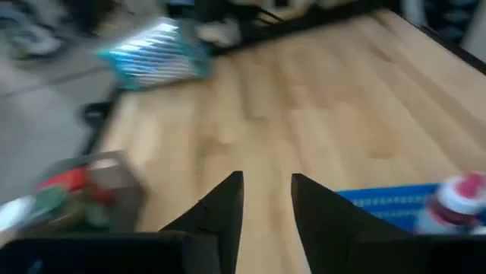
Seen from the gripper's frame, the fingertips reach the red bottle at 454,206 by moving 0.160 m right, 0.064 m down and 0.072 m forward.
